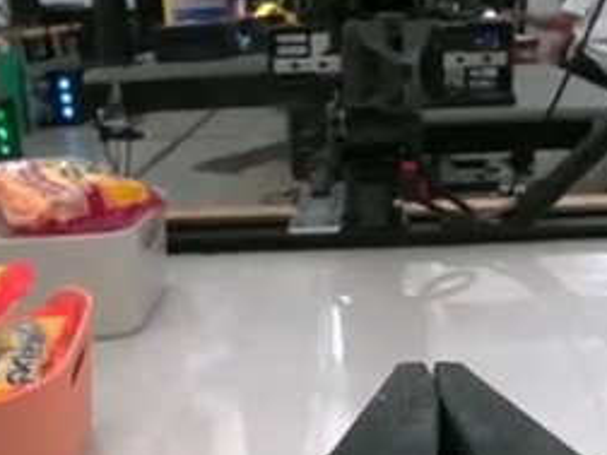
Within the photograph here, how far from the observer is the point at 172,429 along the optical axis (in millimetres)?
458

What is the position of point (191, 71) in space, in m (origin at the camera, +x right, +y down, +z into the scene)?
(-0.157, -0.221, 1.143)

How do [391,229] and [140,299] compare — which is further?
[391,229]

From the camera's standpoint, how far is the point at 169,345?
0.57 meters

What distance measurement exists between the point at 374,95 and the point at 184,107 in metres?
0.65

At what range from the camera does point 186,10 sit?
4.379 ft

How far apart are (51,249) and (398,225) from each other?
33.2 centimetres

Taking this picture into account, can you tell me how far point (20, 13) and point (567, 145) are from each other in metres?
4.86

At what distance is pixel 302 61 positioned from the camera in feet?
1.95

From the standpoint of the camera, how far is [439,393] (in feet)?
0.30

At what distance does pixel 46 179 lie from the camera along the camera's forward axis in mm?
590

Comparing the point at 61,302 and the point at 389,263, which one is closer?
the point at 61,302

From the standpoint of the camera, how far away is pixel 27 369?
38.6 cm

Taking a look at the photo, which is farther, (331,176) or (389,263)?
(331,176)

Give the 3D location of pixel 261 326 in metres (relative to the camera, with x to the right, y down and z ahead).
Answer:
(-0.031, 0.075, 0.591)

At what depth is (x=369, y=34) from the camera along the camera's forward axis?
53.7cm

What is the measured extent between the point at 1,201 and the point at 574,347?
1.373 ft

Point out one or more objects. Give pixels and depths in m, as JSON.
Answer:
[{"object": "red-silver plastic packets", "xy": [30, 196], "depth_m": 0.577}]
